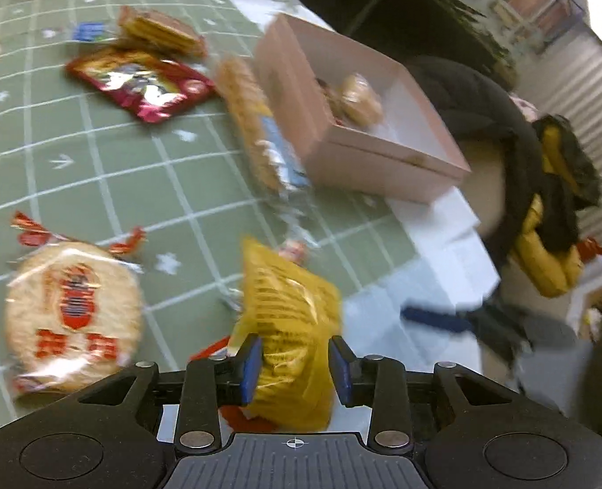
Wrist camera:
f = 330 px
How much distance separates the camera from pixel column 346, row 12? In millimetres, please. 1935 millimeters
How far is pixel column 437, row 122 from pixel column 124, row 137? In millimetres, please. 341 millimeters
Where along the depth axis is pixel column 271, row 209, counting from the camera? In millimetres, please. 252 millimeters
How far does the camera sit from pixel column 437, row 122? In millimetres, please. 363 millimeters
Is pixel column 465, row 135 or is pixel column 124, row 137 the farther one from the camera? pixel column 465, row 135
